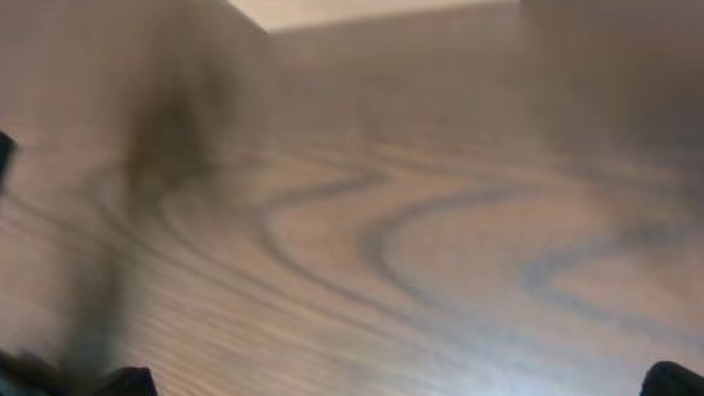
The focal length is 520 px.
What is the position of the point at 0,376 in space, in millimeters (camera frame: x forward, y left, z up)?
(459, 302, -154)

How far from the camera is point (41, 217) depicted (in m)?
0.509

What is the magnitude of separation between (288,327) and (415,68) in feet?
0.595

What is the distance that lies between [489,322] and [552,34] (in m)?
0.161

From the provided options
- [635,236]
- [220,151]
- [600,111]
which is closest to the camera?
[635,236]

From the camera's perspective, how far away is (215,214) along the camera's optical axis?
386 mm

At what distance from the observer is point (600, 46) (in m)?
0.262

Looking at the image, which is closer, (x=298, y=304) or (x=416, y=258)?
(x=416, y=258)

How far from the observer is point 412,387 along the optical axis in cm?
27.7

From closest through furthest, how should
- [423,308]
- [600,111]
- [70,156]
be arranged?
[600,111] → [423,308] → [70,156]

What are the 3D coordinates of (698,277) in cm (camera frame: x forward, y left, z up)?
(21.6, -15.5, -3.6)

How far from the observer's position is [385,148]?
31.9cm

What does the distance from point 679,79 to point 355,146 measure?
18.4cm

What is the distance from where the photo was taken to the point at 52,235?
0.493 metres

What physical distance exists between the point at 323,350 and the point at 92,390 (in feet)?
0.788

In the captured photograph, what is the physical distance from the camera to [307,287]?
32.8 centimetres

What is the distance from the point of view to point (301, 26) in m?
0.377

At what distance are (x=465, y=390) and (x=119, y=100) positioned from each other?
396 millimetres

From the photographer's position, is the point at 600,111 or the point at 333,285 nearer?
the point at 600,111

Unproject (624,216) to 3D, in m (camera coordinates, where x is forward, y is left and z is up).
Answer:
(0.238, -0.132, -0.009)

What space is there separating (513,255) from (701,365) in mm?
96

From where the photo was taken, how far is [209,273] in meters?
0.376

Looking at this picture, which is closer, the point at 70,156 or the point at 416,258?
the point at 416,258
